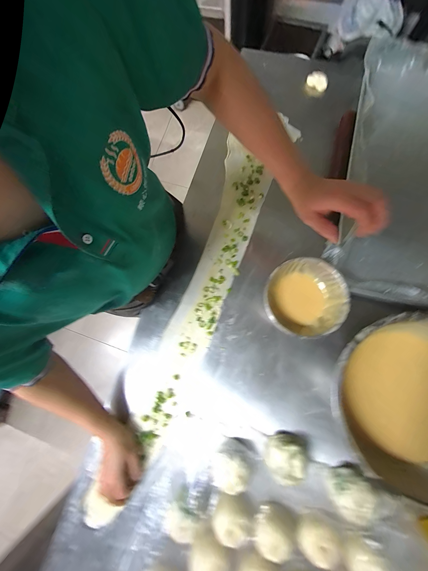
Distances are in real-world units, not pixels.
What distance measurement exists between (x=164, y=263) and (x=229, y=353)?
260 mm

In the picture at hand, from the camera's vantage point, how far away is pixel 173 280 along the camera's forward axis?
0.559m

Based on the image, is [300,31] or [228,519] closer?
[228,519]

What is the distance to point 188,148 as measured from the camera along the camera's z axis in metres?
1.687

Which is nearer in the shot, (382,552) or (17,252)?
(17,252)

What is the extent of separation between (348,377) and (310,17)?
2264 mm

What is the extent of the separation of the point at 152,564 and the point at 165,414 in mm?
235

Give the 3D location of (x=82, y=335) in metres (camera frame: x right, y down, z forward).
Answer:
(-0.895, 0.343, 1.444)

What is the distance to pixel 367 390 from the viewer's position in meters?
0.461

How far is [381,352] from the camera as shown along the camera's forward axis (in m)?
0.467

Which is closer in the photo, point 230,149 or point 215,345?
point 215,345

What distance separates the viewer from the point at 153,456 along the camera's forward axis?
0.472 metres

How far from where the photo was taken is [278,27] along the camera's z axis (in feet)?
5.178

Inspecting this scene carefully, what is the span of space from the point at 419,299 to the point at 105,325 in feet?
5.466

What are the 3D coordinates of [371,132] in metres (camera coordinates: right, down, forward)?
(0.426, -0.415, 0.573)

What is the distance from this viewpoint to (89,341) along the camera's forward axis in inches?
55.60

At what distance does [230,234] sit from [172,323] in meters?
0.273

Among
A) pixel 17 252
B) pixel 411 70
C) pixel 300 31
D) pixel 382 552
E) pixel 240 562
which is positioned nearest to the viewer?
pixel 17 252

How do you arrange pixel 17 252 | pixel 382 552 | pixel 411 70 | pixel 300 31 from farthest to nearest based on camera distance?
pixel 300 31 → pixel 411 70 → pixel 382 552 → pixel 17 252

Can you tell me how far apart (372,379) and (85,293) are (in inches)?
22.70

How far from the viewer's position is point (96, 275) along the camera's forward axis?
0.244 metres

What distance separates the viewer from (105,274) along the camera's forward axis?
0.837 ft

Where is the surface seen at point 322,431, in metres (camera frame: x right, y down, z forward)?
(0.235, 0.316, 0.459)
